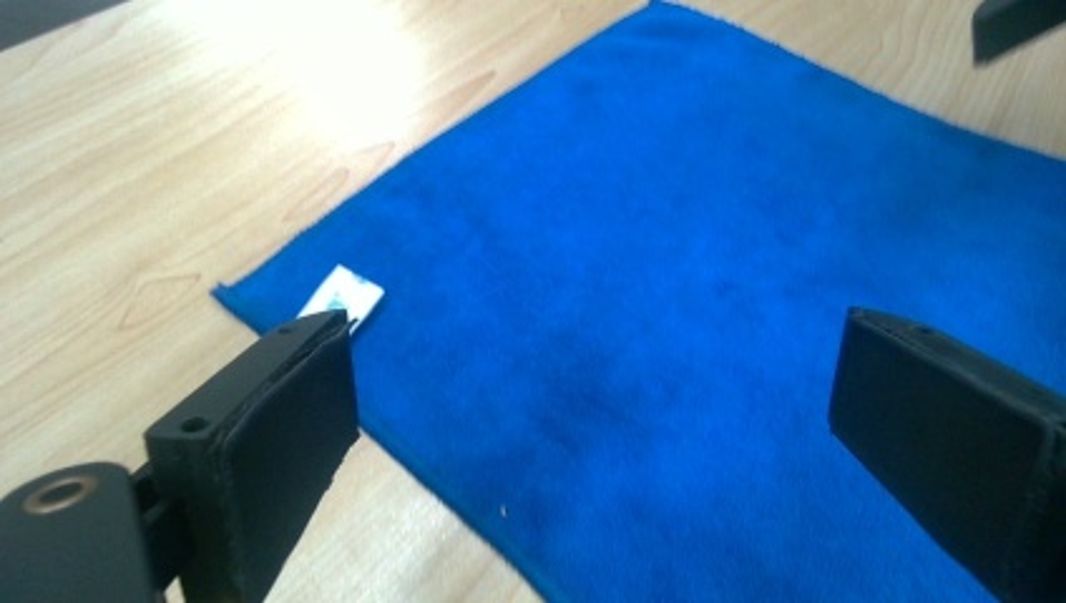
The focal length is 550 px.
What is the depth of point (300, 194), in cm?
23.2
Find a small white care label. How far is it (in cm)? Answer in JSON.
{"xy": [345, 292], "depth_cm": 19.7}
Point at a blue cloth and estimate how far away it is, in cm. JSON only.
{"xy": [624, 244], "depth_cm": 22.5}
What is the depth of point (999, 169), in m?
0.259
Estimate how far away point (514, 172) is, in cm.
24.4
